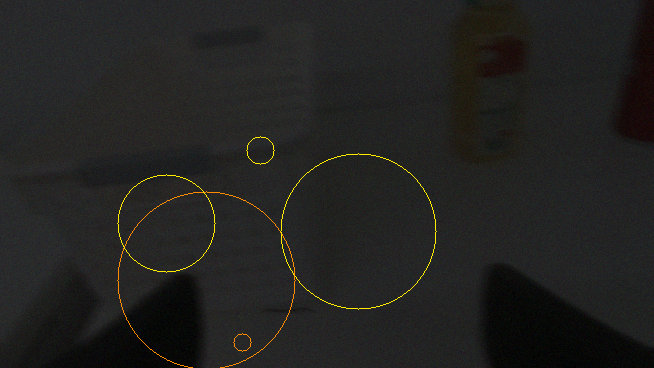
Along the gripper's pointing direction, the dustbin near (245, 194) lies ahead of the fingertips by 14 cm.
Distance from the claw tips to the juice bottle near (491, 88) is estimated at 34 cm.
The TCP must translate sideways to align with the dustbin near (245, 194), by 5 cm to the left.
